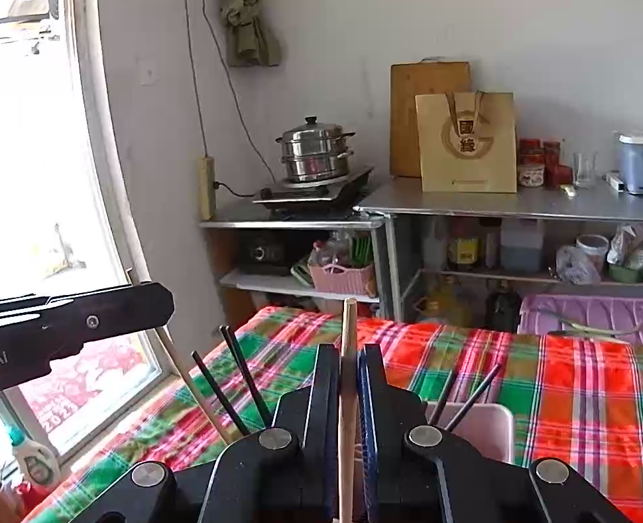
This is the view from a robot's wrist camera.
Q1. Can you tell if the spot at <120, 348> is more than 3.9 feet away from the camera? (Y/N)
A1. Y.

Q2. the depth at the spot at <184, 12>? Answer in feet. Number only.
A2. 4.2

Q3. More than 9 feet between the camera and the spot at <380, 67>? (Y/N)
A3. N.

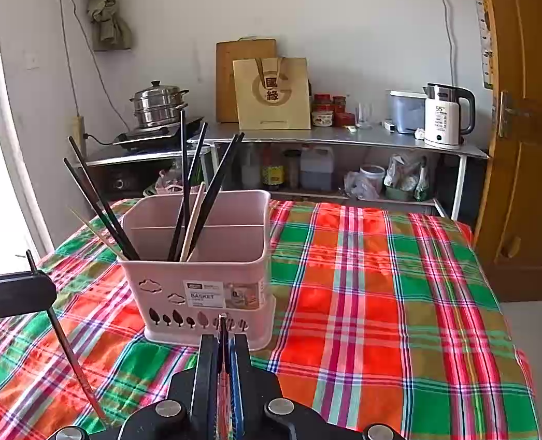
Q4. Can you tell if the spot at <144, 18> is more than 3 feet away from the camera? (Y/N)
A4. Y.

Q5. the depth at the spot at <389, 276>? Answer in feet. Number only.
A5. 1.4

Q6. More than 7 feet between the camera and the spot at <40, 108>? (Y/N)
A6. N.

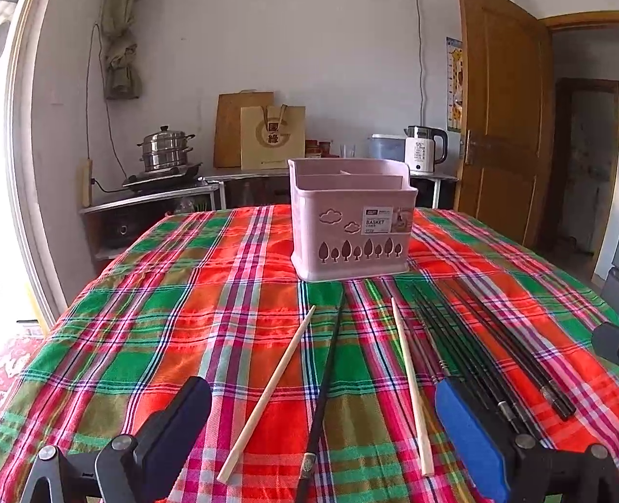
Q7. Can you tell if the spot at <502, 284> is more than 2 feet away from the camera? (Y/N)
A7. N.

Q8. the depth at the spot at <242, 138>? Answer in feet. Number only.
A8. 4.4

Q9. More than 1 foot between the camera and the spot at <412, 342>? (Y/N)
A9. N.

